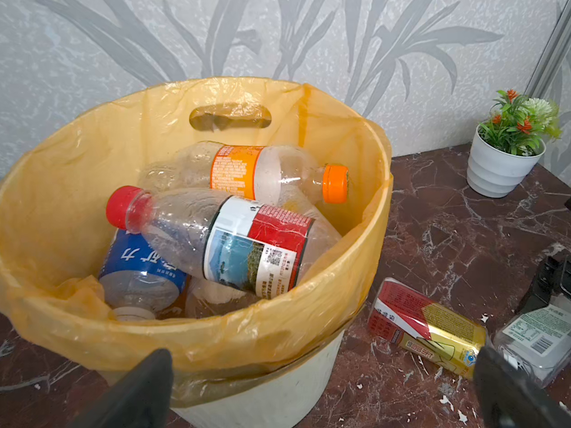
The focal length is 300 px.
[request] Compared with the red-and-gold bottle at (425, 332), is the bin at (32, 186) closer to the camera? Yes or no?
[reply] Yes.
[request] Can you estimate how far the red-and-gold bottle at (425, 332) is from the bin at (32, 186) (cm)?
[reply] 41.0
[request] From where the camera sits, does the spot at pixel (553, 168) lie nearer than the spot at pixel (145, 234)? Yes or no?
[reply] No.
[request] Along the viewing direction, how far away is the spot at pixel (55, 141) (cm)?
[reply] 25.5
